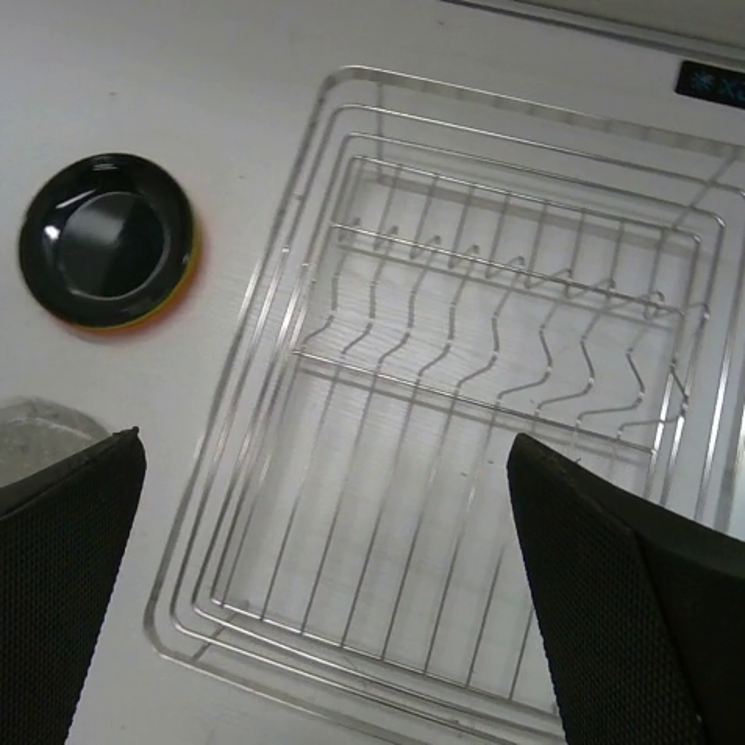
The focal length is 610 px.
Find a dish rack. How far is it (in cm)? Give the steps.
Pixel: (491, 267)
Endpoints: (236, 336), (728, 494)
Size in the image = √((728 − 236)² + (494 − 336)²) = 517 px
Actual size ≈ 39.7 cm
Depth = focal length × actual size / size in the image = 610 × 39.7 / 517 = 46.8 cm
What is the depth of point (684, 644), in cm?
7.1
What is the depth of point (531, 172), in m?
0.504
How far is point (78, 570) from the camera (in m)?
0.114
